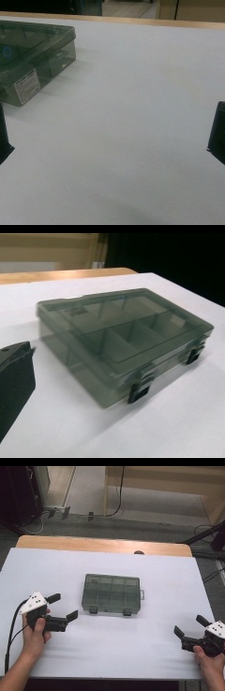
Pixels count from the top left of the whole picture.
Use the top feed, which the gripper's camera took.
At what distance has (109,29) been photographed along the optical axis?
0.397m

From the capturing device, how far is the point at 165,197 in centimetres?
14.3

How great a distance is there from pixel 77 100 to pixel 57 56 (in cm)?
7.2

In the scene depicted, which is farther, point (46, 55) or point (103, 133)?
point (46, 55)

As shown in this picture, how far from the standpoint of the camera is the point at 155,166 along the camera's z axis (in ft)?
0.530

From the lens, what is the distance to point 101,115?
0.209 meters

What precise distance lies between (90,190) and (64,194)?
0.063 feet

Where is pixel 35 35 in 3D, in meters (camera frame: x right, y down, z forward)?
(-0.108, -0.110, 0.280)

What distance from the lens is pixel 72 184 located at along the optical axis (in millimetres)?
151

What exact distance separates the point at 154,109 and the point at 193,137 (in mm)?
48

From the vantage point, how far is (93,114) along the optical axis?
21.0 cm

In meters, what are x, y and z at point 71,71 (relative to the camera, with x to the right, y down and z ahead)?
(-0.057, -0.057, 0.280)

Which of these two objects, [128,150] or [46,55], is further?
[46,55]

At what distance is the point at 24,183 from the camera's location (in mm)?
152

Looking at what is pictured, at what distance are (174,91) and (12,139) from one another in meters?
0.178

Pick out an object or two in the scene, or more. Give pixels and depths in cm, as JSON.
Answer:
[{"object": "white label", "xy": [26, 86], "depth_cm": 22.2}]

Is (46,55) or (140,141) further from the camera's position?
(46,55)

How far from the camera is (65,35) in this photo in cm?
26.2
